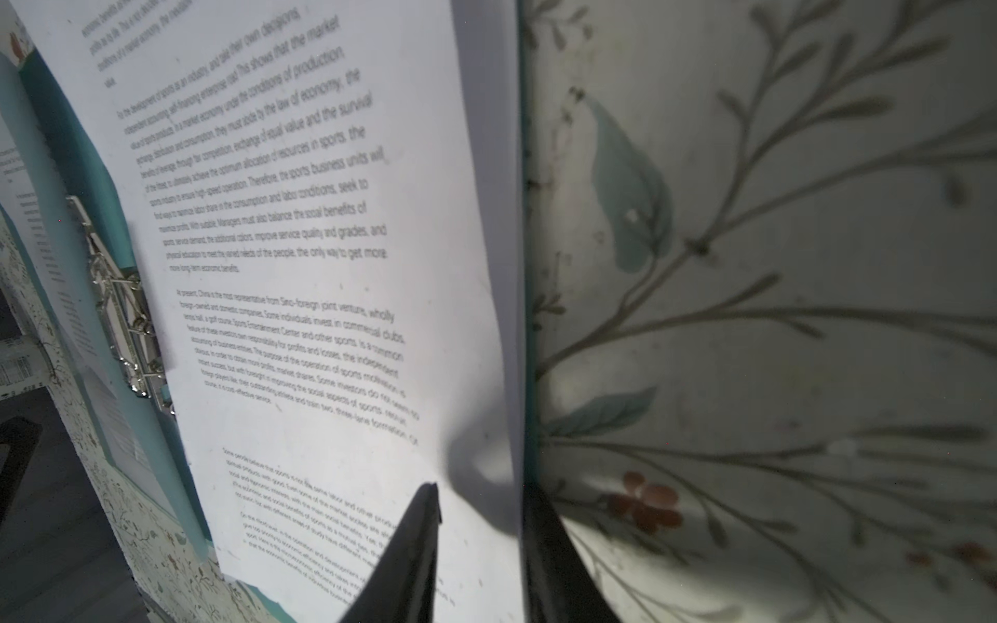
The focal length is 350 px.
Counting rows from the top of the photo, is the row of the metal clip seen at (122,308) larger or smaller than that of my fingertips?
smaller
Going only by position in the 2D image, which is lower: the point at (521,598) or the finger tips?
the point at (521,598)
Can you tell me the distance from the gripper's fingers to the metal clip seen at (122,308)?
around 21.1 centimetres
